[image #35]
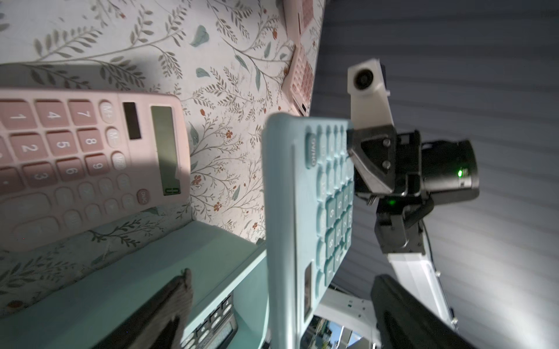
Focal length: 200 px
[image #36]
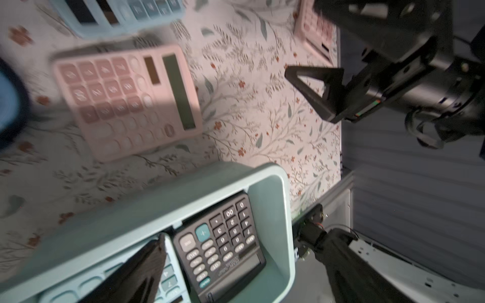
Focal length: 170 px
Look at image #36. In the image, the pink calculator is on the left.
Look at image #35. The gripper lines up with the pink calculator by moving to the left.
